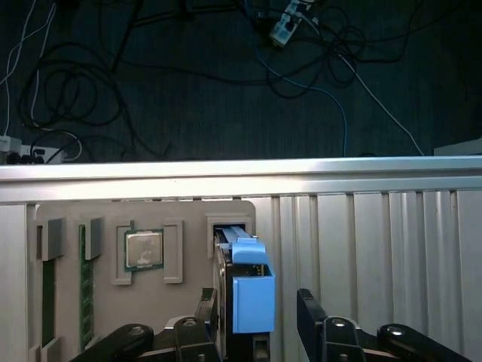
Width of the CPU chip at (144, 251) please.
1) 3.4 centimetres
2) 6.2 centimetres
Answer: 1) 3.4 centimetres
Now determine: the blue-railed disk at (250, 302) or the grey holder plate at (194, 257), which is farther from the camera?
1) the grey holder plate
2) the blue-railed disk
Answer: 1) the grey holder plate
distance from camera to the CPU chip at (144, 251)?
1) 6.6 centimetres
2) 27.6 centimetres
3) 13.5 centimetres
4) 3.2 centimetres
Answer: 2) 27.6 centimetres
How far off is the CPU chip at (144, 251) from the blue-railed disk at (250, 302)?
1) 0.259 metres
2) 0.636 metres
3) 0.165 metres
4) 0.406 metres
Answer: 3) 0.165 metres
